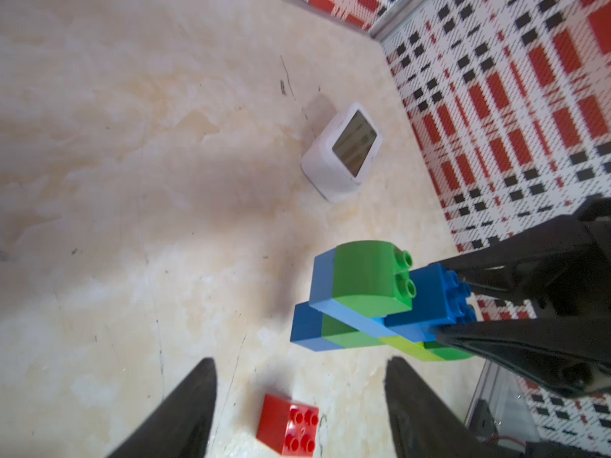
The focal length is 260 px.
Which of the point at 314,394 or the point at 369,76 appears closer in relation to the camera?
the point at 314,394

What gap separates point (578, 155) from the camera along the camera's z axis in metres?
0.47

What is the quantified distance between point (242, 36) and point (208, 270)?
0.919 feet

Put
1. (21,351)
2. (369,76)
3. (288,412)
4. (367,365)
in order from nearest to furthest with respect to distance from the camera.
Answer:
(21,351), (288,412), (367,365), (369,76)

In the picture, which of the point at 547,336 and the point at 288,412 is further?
the point at 288,412

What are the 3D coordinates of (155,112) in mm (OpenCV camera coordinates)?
(-136, -98, 227)

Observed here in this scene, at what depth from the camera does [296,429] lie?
0.20 meters

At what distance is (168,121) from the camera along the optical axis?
23.4cm

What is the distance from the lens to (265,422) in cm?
21.6

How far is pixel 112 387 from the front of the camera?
0.547 ft

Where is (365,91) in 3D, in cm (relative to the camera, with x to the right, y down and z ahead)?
(11.6, -25.0, 49.9)

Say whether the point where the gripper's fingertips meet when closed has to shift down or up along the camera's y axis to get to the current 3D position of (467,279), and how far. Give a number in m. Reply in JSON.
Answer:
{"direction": "up", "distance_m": 0.019}

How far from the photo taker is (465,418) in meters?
0.44

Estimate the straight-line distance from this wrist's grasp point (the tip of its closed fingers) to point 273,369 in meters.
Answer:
0.17

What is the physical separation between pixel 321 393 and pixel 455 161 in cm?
56.0

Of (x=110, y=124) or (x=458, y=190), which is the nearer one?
(x=110, y=124)

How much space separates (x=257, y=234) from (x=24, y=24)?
0.749ft

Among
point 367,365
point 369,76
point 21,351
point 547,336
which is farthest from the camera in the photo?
point 369,76

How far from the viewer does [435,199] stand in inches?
22.85

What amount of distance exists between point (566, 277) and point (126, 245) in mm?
287

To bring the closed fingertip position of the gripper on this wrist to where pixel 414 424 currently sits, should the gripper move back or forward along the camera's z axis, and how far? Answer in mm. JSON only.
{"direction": "back", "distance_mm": 21}

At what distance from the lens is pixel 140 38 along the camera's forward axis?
0.772 ft

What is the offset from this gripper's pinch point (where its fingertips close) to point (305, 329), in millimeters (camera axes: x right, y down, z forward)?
(2, 29, 119)

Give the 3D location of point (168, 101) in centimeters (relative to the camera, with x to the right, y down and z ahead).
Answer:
(-12.9, -11.2, 23.8)

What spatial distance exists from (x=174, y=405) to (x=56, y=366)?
0.476 ft

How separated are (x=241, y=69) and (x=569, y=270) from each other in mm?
343

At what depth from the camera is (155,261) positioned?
20.0 cm
